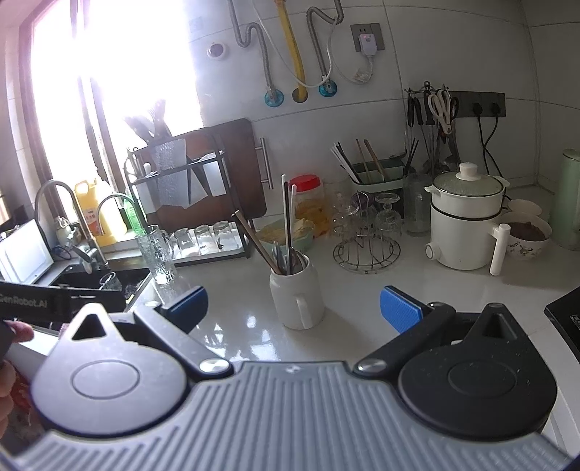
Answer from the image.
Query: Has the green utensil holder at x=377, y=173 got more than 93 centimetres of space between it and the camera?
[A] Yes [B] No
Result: [B] No
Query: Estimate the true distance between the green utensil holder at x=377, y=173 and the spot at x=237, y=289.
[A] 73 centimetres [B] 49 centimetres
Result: [B] 49 centimetres
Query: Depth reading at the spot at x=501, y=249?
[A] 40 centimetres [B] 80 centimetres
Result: [A] 40 centimetres
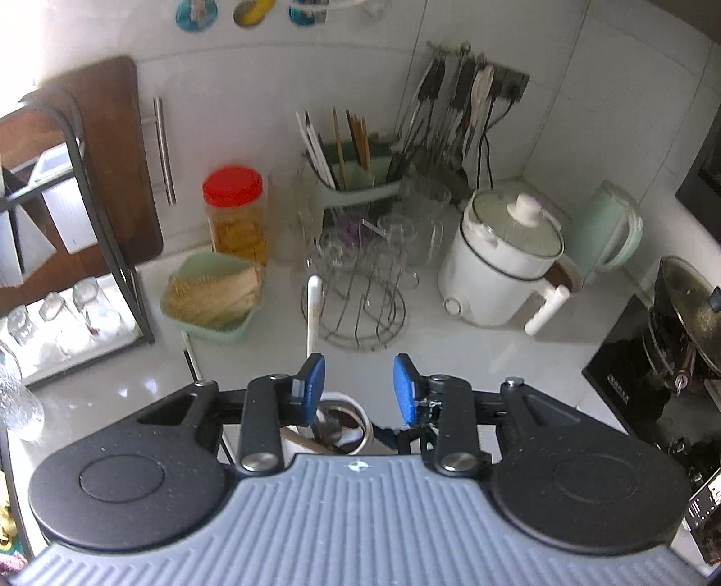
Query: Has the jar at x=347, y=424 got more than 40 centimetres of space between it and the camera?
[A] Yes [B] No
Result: [B] No
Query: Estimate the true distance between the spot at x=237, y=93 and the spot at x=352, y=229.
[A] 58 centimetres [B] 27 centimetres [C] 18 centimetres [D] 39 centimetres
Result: [B] 27 centimetres
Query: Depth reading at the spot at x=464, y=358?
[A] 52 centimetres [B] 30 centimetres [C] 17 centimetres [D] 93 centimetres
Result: [A] 52 centimetres
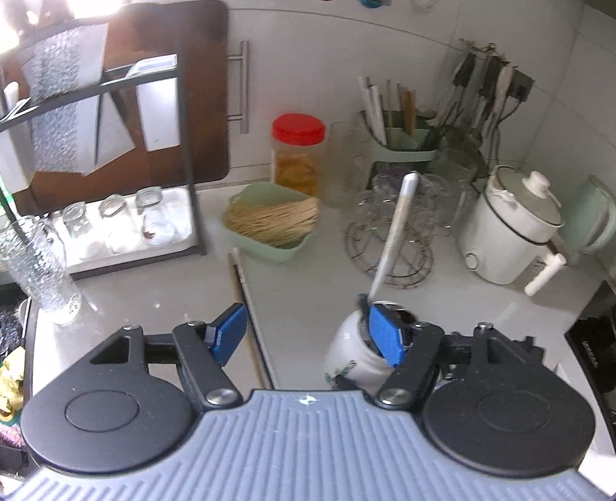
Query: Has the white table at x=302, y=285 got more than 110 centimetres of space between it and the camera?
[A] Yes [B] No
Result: [B] No
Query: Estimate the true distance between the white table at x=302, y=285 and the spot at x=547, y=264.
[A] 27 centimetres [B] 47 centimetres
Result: [B] 47 centimetres
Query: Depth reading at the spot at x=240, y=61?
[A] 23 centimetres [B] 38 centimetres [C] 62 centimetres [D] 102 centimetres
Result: [B] 38 centimetres
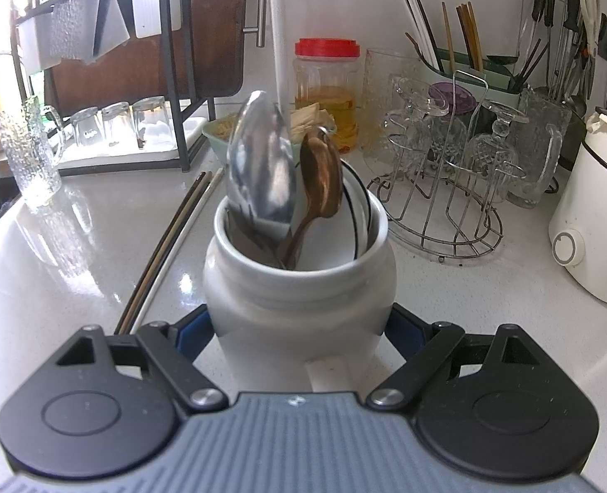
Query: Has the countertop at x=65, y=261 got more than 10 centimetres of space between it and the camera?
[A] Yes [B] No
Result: [A] Yes
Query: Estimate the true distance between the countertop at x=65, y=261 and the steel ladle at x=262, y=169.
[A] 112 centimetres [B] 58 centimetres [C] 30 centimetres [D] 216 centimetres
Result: [C] 30 centimetres
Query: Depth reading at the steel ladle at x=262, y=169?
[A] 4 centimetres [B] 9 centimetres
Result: [B] 9 centimetres
